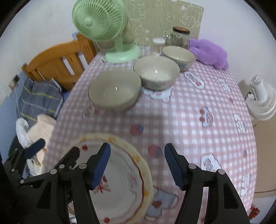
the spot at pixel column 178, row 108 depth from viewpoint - 273 millimetres
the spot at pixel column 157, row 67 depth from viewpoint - 296 millimetres
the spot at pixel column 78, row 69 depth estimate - 610 millimetres
